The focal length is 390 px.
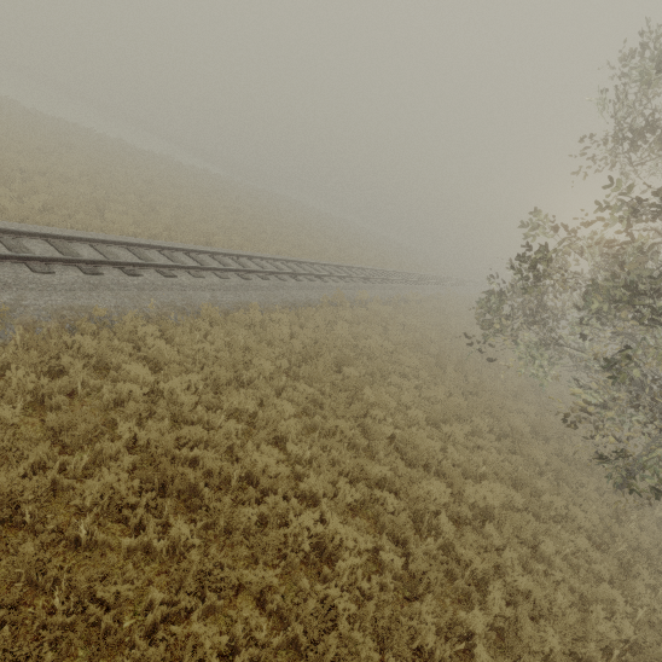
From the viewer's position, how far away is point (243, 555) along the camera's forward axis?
5423mm

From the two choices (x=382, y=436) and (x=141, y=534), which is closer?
(x=141, y=534)

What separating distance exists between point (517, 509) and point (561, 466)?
3460 millimetres

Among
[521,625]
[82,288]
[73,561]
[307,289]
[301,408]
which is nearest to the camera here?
[73,561]

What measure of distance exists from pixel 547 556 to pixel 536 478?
253cm

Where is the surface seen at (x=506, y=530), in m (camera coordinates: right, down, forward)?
(3.57, 4.06, 7.47)

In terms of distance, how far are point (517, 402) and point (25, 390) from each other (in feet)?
50.8

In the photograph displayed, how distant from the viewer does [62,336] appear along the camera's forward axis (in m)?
8.22

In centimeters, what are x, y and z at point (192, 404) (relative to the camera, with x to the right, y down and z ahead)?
(-276, 149, 787)

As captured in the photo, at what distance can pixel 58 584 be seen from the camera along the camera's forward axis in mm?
4426

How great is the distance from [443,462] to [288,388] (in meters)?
4.26

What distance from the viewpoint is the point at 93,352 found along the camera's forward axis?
7.75 meters

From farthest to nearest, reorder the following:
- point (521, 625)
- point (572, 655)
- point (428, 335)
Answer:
1. point (428, 335)
2. point (572, 655)
3. point (521, 625)

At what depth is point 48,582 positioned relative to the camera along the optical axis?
418cm

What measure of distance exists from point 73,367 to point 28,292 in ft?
8.19

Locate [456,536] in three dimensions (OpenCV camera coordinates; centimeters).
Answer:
(232, 382, 688)

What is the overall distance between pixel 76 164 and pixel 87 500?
21003 millimetres

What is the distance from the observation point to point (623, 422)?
350 inches

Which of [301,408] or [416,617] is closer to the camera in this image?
[416,617]

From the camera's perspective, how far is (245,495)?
628 centimetres

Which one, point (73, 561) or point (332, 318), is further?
point (332, 318)
